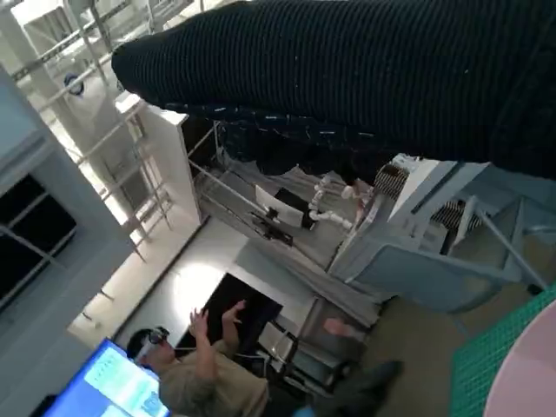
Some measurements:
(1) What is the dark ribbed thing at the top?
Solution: A black ribbed fabric sleeve
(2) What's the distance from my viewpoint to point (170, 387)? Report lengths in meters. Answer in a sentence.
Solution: Point (170, 387) has a depth from the camera of 1.53 m.
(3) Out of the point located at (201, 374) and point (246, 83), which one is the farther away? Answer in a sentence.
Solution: Of the point located at (201, 374) and point (246, 83), the one farther from the camera is the point located at (201, 374).
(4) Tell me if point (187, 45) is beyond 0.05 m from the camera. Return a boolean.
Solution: True
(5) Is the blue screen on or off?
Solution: The blue screen is on.
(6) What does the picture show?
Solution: A tilted view of a cluttered lab-like room, with a dark ribbed sleeve across the top, a person in a headset raising both hands, and a lit screen.
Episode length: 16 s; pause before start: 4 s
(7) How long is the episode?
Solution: 16 s
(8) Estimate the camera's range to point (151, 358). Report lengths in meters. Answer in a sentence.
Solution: From where the picture was taken, point (151, 358) is about 1.64 m away.
